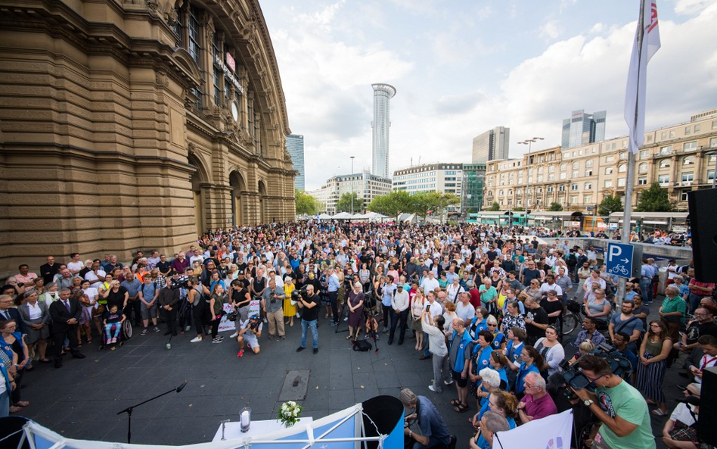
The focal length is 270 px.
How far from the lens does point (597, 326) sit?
610 cm

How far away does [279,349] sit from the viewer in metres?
7.37

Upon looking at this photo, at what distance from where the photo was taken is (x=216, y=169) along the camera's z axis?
2164 cm

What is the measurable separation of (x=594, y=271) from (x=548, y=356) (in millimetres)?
4987

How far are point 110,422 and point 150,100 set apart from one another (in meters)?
13.1

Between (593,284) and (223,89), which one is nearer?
(593,284)

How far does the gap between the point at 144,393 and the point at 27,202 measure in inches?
391

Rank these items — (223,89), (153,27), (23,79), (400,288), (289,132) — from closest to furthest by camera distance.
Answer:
(400,288) → (23,79) → (153,27) → (223,89) → (289,132)

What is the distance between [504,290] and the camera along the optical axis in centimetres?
723

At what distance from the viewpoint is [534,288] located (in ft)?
24.5

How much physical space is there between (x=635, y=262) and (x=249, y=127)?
115 ft

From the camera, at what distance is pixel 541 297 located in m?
7.18

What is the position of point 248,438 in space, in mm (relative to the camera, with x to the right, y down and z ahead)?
(-1145, 2226, 2779)

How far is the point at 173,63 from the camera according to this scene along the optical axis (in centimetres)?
1277

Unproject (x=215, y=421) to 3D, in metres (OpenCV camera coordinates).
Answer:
(-2.58, 3.54, 4.81)

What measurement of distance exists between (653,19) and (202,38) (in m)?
26.3

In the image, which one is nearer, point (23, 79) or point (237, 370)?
point (237, 370)

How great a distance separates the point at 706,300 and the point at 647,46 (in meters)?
5.76

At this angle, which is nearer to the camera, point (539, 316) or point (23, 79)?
point (539, 316)

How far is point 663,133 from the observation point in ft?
165

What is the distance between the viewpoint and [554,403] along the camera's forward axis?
371 centimetres

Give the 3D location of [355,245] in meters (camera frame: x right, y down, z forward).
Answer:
(-0.16, 1.27, 15.98)

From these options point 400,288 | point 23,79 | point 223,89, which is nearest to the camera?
point 400,288
